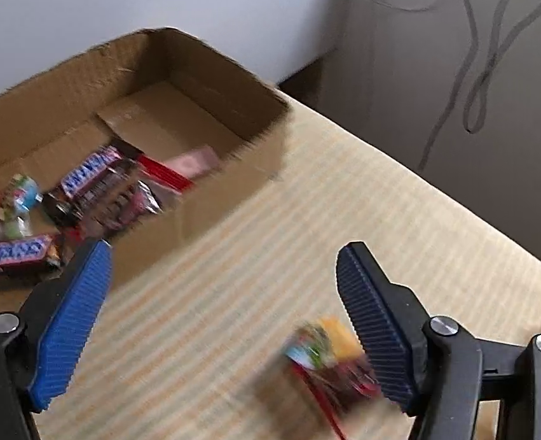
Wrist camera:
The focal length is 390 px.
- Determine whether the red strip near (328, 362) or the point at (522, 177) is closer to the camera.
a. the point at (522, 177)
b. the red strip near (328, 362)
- b. the red strip near (328, 362)
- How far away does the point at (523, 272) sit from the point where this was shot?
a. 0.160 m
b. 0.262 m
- b. 0.262 m
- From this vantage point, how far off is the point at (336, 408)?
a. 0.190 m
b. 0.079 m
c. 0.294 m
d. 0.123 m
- a. 0.190 m
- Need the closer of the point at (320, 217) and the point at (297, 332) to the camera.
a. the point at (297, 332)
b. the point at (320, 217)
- a. the point at (297, 332)
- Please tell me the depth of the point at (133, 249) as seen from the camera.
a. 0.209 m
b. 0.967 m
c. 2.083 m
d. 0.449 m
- a. 0.209 m
